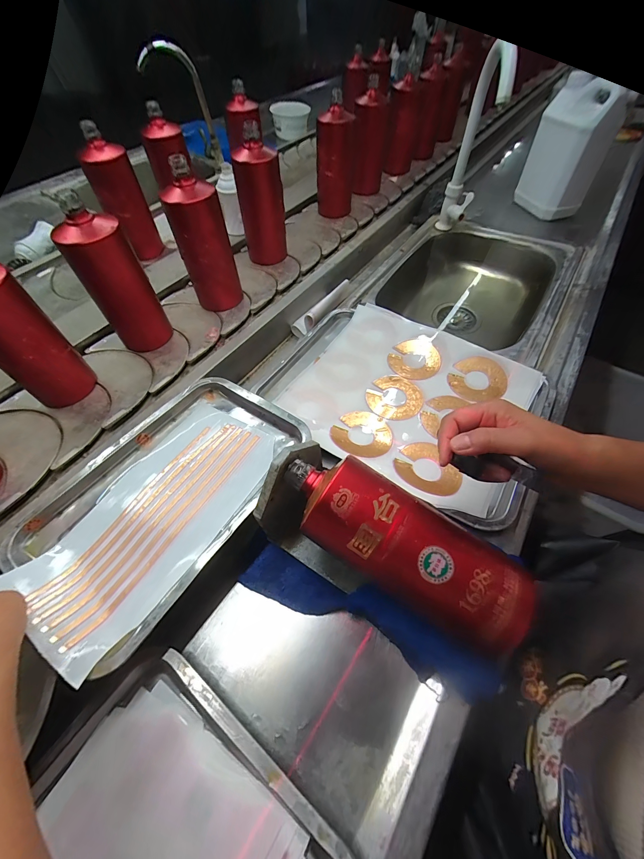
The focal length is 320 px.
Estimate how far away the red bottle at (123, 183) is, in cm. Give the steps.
Endpoints: (84, 119), (153, 260)
Actual span: about 30.2 cm
Span in the image = sqrt((153 - 84)^2 + (260 - 119)^2) = 157 px
Depth = focal length * actual span / span in the image = 320 * 30.2 / 157 = 61.6 cm
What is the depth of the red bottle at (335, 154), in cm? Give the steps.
Endpoints: (335, 88), (335, 219)
Actual span: about 29.8 cm
Span in the image = 219 - 88 = 131 px
Depth = focal length * actual span / span in the image = 320 * 29.8 / 131 = 72.8 cm
